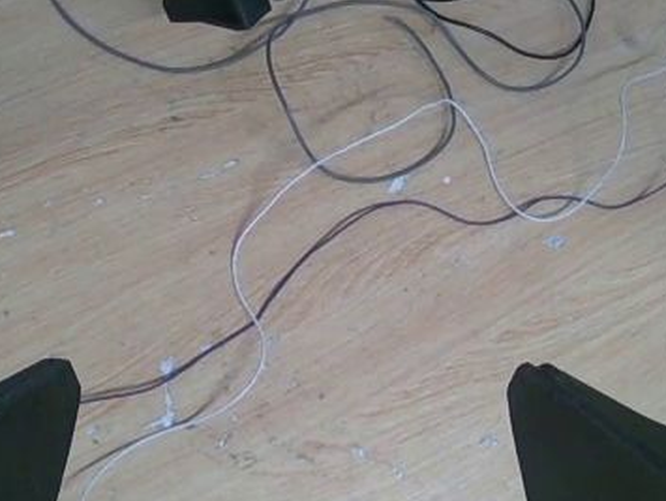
In this image, the depth of pixel (514,393) is roughly 6 inches.
When pixel (173,443) and pixel (447,177) are compared by camera distance, the farther is pixel (447,177).
In the depth comparison of pixel (411,308) and pixel (636,143), the closer one is pixel (411,308).
The range from the camera to pixel (72,49) is 16 inches.
